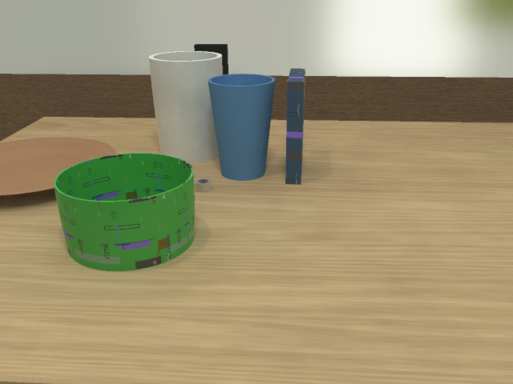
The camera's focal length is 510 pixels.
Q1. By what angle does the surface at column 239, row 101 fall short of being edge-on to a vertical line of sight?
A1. Roughly 6 deg.

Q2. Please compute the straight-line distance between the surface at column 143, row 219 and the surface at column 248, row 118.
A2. Roughly 0.185 meters.

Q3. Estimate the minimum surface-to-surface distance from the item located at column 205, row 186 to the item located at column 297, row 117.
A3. Roughly 0.076 meters.

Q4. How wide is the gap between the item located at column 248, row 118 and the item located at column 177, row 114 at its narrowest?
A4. Roughly 0.017 meters.

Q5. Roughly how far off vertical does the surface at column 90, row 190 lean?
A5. Roughly 2 deg.

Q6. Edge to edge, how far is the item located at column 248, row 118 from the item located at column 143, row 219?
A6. Roughly 0.092 meters.

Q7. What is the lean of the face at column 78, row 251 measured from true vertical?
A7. Roughly 4 deg.

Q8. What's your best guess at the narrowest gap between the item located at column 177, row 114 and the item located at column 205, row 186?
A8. Roughly 0.069 meters.

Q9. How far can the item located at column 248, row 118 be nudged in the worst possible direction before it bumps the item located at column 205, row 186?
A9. Roughly 0.026 meters.

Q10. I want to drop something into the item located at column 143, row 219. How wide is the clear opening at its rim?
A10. Roughly 0.101 meters.

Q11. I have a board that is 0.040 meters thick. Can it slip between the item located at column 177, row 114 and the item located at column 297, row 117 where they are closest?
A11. Yes.

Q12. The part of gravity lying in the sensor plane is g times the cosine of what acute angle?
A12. Roughly 23 deg.

